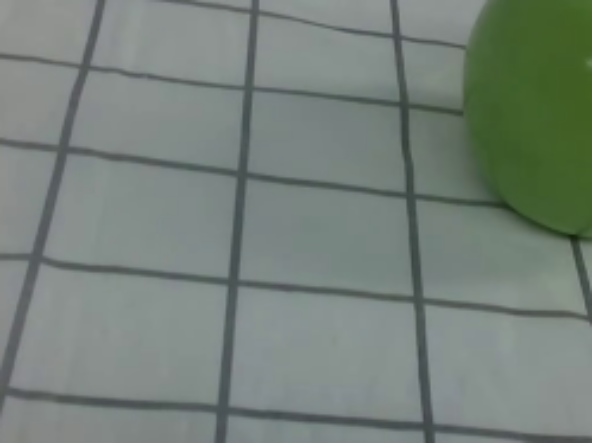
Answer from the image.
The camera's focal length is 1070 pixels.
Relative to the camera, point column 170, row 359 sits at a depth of 25.3cm.
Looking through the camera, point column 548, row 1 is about 26.9cm away.
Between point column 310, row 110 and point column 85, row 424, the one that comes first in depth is point column 85, row 424.
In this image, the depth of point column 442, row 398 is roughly 25.6cm.
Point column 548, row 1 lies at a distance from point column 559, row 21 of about 0.7cm.
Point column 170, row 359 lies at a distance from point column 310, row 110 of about 10.5cm.
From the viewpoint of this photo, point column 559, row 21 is 26.5cm away.
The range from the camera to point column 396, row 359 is 26.2cm.
